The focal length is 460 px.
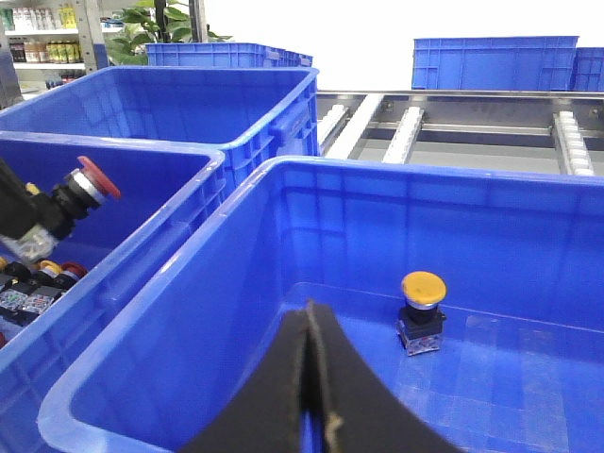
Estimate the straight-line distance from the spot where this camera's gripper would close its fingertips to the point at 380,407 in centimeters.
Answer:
4.6

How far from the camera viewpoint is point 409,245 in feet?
1.48

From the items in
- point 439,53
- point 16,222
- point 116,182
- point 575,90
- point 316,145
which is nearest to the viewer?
point 16,222

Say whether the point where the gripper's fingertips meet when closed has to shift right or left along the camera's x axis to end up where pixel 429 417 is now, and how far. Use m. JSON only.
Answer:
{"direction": "right", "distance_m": 0.101}

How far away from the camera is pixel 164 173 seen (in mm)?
502

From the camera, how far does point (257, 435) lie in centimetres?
6.5

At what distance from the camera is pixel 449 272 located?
1.484ft

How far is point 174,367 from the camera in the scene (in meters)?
0.32

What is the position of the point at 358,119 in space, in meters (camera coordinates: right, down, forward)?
(0.105, -0.195, 0.921)

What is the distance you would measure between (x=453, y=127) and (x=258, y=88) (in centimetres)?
47.2

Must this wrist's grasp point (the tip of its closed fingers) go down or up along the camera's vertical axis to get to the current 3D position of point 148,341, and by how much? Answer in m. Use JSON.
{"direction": "down", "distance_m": 0.047}

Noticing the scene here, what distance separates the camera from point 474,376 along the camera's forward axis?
0.41 m

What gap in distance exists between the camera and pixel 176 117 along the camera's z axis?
849 mm

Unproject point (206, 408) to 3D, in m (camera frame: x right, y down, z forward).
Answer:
(-0.078, 0.151, 0.368)

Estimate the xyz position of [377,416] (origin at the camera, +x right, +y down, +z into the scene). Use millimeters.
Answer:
(11, 30, 70)

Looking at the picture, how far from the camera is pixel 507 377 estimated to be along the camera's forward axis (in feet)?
1.32

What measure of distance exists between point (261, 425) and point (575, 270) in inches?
16.40

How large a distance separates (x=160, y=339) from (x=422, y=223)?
0.25 meters

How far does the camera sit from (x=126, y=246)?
0.35 metres

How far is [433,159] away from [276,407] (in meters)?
0.92

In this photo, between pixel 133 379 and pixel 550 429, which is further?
pixel 550 429

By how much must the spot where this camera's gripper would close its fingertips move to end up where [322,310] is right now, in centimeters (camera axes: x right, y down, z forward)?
(0.3, -0.9, -0.5)

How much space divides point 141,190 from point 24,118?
0.31 meters

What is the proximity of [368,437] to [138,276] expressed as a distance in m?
0.33

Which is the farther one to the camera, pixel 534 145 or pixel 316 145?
pixel 534 145

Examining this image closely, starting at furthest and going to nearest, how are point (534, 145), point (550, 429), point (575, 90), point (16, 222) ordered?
point (575, 90) > point (534, 145) > point (16, 222) > point (550, 429)
